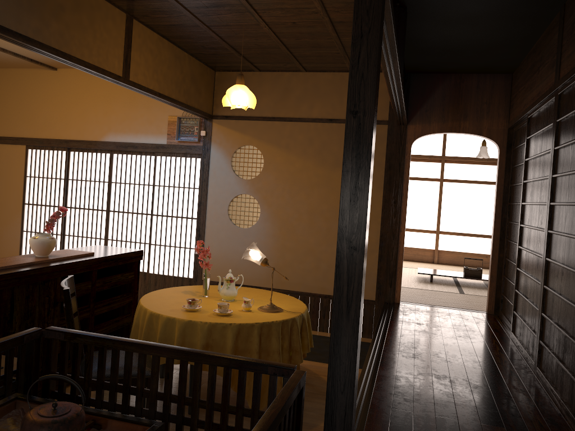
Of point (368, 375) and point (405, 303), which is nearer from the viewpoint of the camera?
point (368, 375)

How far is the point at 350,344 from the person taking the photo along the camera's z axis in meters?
1.84

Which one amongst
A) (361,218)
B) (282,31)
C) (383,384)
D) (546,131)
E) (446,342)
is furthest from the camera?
(282,31)

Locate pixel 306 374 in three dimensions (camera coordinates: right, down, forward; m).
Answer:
(0.17, 1.53, 4.40)

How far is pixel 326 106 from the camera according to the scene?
5.82 m

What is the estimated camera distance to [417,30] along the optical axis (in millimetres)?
4172

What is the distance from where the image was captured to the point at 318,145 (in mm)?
5839

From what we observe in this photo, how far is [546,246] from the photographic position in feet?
11.3

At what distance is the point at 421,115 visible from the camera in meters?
5.54

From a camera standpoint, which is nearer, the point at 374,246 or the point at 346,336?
the point at 346,336

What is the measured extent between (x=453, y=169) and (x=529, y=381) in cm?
1082

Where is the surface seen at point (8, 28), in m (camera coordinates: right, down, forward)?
(-1.73, -1.07, 3.09)

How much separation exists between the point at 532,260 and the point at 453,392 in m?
1.44

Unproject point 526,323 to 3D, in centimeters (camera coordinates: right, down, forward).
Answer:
(189, 97, 393)

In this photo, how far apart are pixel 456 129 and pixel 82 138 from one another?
4734 mm

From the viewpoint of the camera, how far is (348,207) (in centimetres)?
185

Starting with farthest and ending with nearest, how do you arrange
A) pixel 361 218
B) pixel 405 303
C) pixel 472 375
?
pixel 405 303
pixel 472 375
pixel 361 218

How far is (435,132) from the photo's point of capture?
5505mm

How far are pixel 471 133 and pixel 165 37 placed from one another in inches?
133

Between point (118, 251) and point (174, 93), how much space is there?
5.85 feet

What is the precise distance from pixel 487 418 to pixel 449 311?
275 cm

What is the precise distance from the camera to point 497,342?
168 inches

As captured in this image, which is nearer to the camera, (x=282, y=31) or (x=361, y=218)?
(x=361, y=218)
